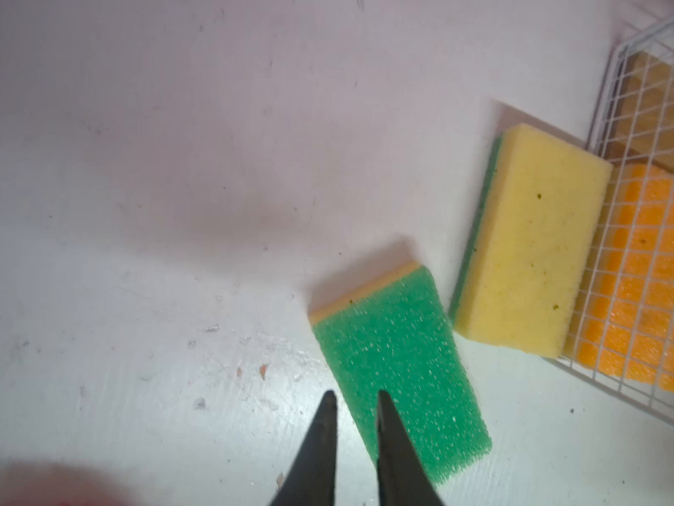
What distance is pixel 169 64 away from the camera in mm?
138

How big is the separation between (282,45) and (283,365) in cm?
15.8

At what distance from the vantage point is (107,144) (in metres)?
0.137

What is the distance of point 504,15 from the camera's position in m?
0.160

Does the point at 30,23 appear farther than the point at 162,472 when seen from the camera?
No

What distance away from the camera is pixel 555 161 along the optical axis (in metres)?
0.152

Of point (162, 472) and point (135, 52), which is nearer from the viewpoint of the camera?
point (135, 52)

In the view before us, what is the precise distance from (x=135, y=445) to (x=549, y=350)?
23.6 cm

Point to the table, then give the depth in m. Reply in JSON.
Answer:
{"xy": [144, 219], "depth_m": 0.143}

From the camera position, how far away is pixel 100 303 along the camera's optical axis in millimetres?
144

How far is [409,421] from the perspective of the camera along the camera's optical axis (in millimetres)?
155

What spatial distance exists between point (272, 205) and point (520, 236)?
0.139m

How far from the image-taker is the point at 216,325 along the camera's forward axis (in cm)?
15.3

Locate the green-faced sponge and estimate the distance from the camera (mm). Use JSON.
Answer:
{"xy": [399, 368], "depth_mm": 152}

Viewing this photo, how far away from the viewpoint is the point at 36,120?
0.435 feet

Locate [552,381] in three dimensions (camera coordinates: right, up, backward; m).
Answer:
(0.153, -0.085, -0.192)

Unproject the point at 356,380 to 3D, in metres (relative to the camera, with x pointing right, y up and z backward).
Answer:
(0.011, -0.061, -0.147)

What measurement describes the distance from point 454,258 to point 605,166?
10.2 cm
